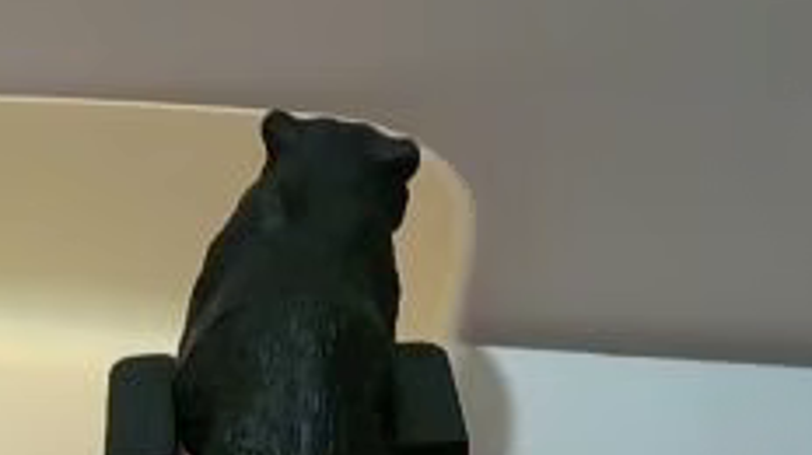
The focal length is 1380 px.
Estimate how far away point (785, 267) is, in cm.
37.6
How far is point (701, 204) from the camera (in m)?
0.371
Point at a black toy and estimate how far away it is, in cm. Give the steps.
Location: (320, 229)
Opposite edges: (179, 395), (389, 401)
Size in the image = sqrt((389 - 179)^2 + (401 - 395)^2) = 210 px
True size ≈ 2.4 cm
Depth = focal length * true size / size in the image = 1380 * 2.4 / 210 = 15.8 cm
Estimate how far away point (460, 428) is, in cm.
15.8
